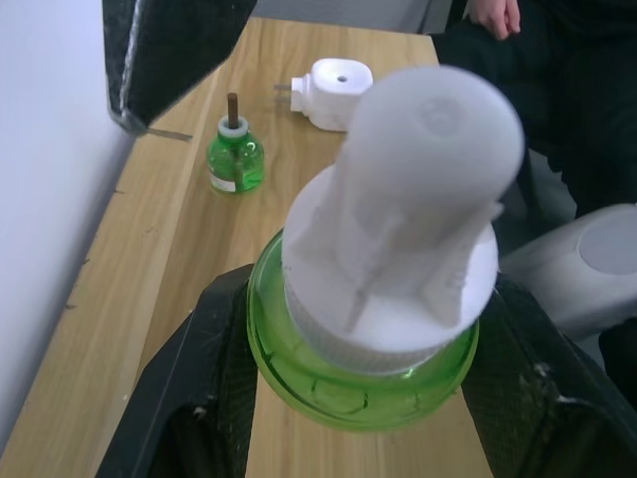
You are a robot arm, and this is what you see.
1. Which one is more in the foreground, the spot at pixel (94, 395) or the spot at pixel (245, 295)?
the spot at pixel (245, 295)
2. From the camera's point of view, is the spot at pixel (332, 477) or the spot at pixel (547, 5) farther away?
the spot at pixel (547, 5)
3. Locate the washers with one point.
No washers in view, so I can't say.
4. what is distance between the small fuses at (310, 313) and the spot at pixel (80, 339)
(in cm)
The camera can't see the small fuses from here.
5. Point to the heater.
(333, 91)
